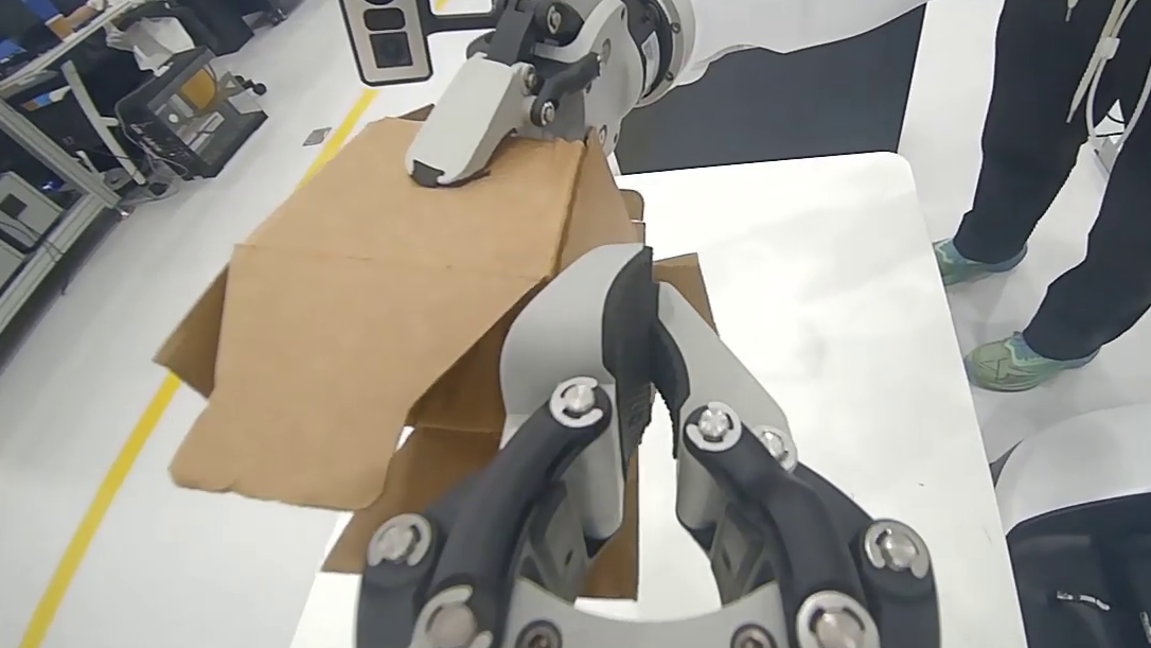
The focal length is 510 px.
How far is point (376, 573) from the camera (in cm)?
6.9
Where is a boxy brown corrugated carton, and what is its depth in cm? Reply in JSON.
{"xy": [364, 312], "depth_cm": 12.1}
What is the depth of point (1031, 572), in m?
0.677
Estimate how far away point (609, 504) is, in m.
0.093
